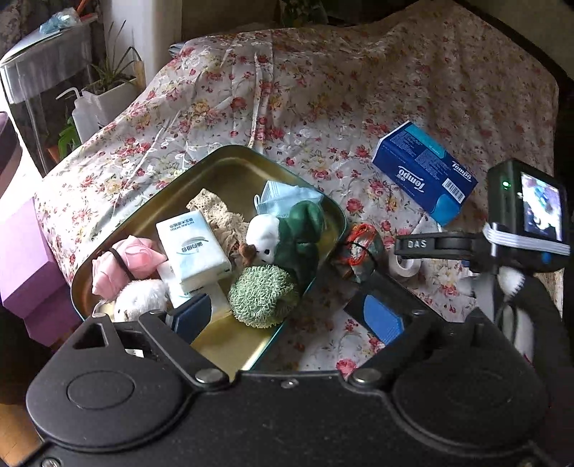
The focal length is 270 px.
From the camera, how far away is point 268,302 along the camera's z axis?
225 mm

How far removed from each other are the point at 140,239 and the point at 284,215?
0.524ft

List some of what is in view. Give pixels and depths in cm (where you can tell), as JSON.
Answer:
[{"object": "purple box", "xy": [22, 262]}, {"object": "green knitted ball", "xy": [264, 295], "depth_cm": 22.8}, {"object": "gold tin tray", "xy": [230, 169], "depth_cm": 36.5}, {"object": "blue mask", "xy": [287, 196], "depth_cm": 31.4}, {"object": "white tissue pack", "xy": [192, 248], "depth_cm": 23.6}, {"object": "squeeze bottle", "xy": [84, 115], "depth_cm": 46.6}]

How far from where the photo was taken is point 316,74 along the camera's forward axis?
1.394 ft

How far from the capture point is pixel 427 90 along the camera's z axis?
557mm

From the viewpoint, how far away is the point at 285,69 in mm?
403

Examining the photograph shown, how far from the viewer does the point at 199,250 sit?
0.774 feet

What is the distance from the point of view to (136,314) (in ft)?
0.65

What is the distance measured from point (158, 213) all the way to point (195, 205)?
0.05m

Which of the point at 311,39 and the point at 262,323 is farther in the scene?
the point at 311,39

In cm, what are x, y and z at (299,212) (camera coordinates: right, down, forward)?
(0.9, -2.2, 26.7)

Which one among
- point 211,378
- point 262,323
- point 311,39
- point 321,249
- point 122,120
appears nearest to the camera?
point 211,378

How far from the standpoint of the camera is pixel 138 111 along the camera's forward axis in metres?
0.36

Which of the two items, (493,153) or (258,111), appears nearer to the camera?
(258,111)

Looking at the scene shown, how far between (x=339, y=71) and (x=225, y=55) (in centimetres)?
23.6

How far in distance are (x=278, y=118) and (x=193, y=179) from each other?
0.18 metres

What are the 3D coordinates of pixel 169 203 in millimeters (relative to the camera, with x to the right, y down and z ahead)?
(-150, -39, 311)

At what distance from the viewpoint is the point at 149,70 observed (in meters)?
0.45
